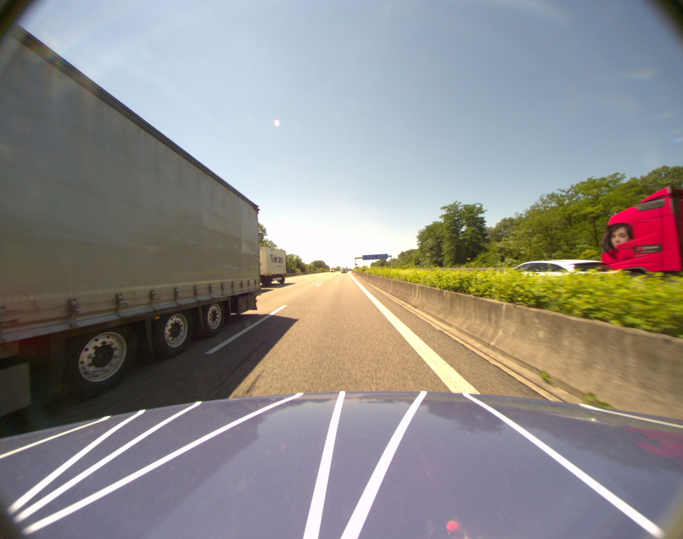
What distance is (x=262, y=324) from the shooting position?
742 cm

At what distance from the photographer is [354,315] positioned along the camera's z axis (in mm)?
8547

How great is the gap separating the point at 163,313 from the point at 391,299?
10.1 m

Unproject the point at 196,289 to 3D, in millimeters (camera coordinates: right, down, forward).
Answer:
(-2959, 349, 4851)

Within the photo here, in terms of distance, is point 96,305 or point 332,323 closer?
point 96,305

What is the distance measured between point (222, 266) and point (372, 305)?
636 cm

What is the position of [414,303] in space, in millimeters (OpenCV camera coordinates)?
(2725, 1206, 9150)

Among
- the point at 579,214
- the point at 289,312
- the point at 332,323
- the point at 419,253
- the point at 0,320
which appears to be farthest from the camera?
the point at 419,253

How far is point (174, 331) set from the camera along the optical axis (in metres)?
4.41

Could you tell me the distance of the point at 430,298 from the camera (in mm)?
7630

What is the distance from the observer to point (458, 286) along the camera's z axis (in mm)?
6103

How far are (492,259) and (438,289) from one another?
41.6 metres

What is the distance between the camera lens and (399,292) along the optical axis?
12.1 meters

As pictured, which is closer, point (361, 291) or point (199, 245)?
point (199, 245)

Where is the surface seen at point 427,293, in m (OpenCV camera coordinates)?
(2.81, 0.72, 7.97)

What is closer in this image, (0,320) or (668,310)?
(0,320)

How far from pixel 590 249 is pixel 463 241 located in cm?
2244

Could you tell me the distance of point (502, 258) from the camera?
40.9m

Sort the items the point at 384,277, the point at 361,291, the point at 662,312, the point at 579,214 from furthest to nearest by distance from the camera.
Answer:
1. the point at 579,214
2. the point at 384,277
3. the point at 361,291
4. the point at 662,312

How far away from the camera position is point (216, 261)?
5.80 m

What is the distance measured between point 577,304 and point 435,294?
156 inches

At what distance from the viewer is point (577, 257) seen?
28.9 metres

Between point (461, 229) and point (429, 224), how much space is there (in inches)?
511
